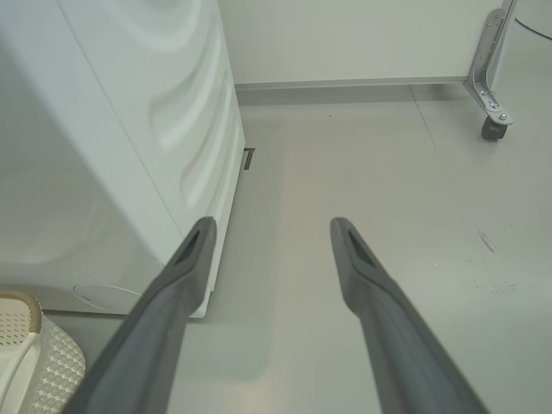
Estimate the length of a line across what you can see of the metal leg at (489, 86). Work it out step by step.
Actual size ≈ 28.5 cm
Edges: (486, 138), (495, 10)
Apparent size = √((495 - 486)² + (138 - 10)²) = 128 px
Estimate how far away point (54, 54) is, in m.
0.182
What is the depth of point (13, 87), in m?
0.171
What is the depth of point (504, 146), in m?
0.658
